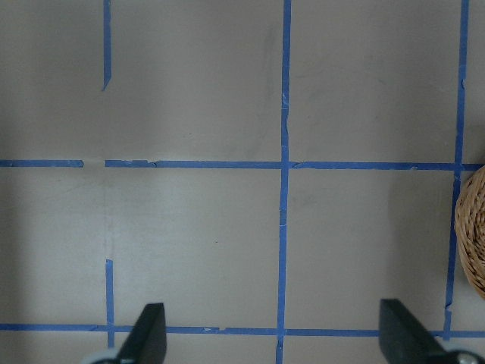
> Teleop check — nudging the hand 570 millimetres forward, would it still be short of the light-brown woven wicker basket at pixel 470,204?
no
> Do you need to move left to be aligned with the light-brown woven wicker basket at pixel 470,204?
no
